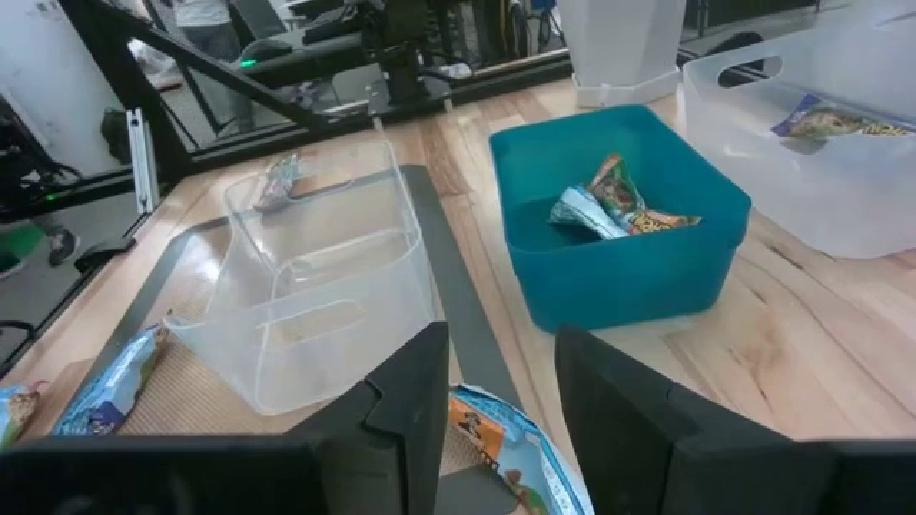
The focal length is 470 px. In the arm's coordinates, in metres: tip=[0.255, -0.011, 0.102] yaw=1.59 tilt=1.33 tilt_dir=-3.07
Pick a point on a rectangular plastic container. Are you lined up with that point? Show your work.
Rectangular plastic container: pixel (322, 299)
Where the gripper would land, going straight down: below the image
Offset right in the image: about -0.089 m
Offset up in the image: about 0.097 m
Image right, in the arm's axes = (cos(yaw), sin(yaw)) = (cos(1.59), sin(1.59)) = (-0.019, 1.000)
Image up, in the arm's axes = (-sin(yaw), cos(yaw)) = (-1.000, -0.019)
Move = offset right * image right + offset up * image up = -0.089 * (-0.019, 1.000) + 0.097 * (-1.000, -0.019) = (-0.095, -0.091) m
New position = tip + move = (0.255, -0.011) + (-0.095, -0.091) = (0.160, -0.102) m
Length of the move = sqrt((-0.095)^2 + (-0.091)^2) = 0.132 m
Lined up (within 0.02 m)? 0.132 >= 0.02, so no
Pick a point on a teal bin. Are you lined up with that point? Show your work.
Teal bin: pixel (596, 283)
Where the gripper would land, going straight down: below the image
Offset right in the image: about 0.047 m
Offset up in the image: about 0.120 m
Image right, in the arm's axes = (cos(yaw), sin(yaw)) = (cos(1.59), sin(1.59)) = (-0.019, 1.000)
Image up, in the arm's axes = (-sin(yaw), cos(yaw)) = (-1.000, -0.019)
Move = offset right * image right + offset up * image up = 0.047 * (-0.019, 1.000) + 0.120 * (-1.000, -0.019) = (-0.121, 0.045) m
New position = tip + move = (0.255, -0.011) + (-0.121, 0.045) = (0.134, 0.034) m
Length of the move = sqrt((-0.121)^2 + 0.045^2) = 0.129 m
Lined up (within 0.02 m)? 0.129 >= 0.02, so no
